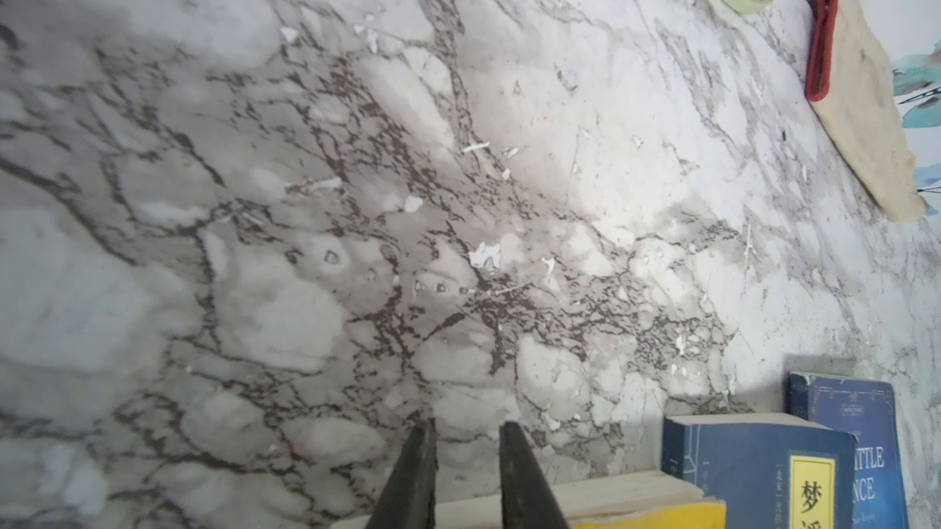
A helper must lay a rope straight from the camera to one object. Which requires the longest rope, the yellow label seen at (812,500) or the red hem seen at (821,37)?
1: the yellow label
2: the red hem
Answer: 2
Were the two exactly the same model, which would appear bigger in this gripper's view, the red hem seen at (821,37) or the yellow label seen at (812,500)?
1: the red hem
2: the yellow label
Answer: 2
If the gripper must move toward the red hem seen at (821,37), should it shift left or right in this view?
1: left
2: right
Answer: 2
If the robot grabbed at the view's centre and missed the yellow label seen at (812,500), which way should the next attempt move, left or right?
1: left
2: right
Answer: 2
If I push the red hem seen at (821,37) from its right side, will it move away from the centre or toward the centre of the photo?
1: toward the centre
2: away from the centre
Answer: 1
